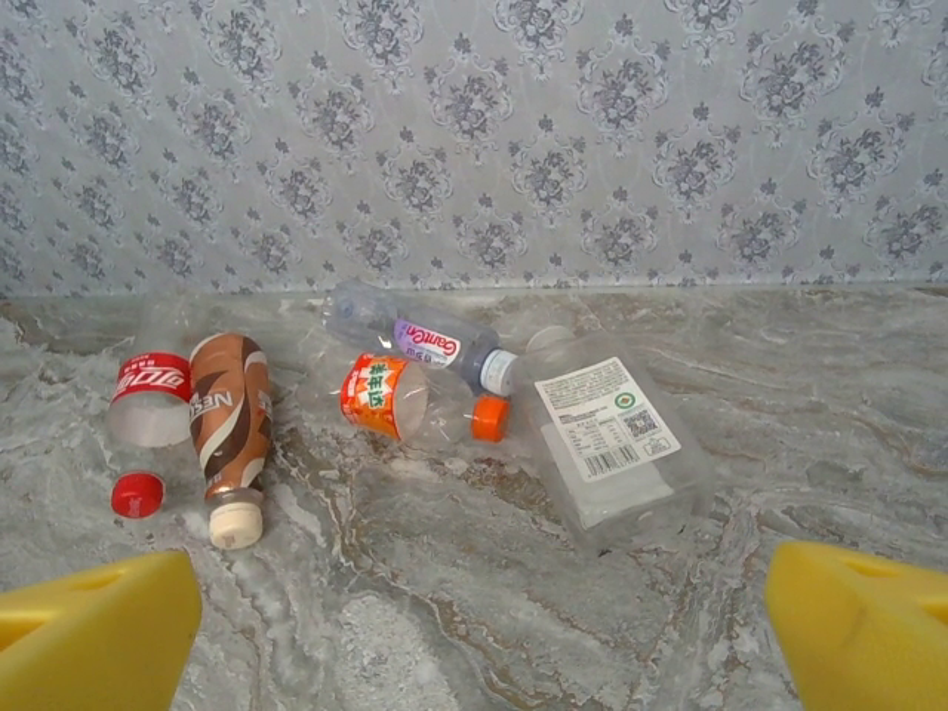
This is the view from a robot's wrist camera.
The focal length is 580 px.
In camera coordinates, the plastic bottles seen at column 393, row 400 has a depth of 392 mm.
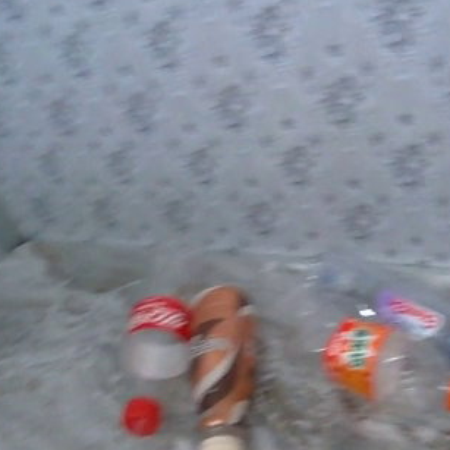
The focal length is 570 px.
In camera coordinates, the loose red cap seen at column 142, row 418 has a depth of 439 mm.
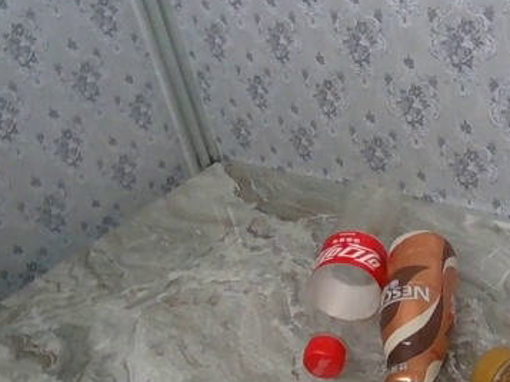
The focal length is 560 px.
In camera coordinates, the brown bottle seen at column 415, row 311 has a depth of 397 mm.
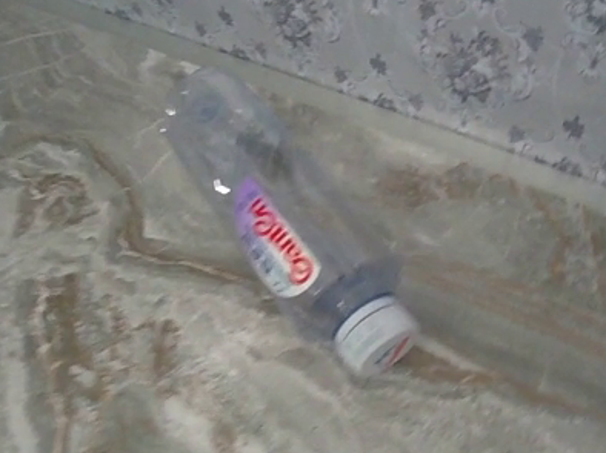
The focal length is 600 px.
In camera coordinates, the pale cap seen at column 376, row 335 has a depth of 238 mm.
